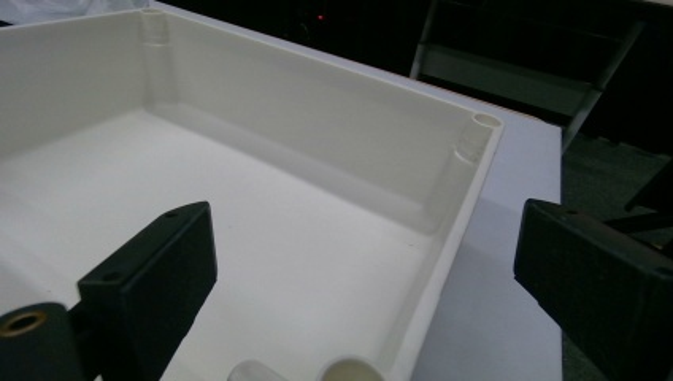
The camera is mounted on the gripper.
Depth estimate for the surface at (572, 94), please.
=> 162.5 centimetres
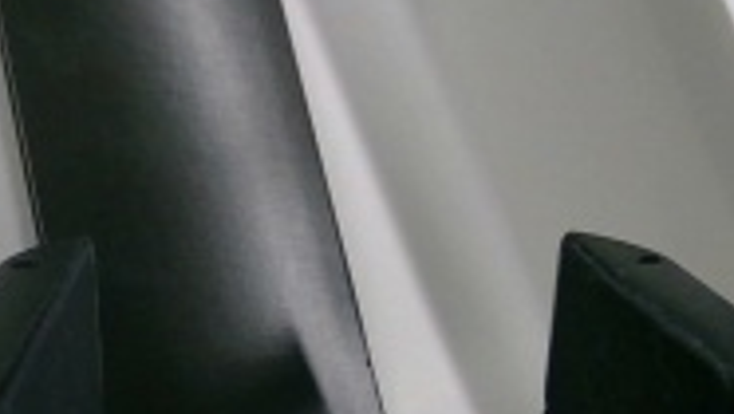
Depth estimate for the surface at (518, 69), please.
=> 20.2 centimetres
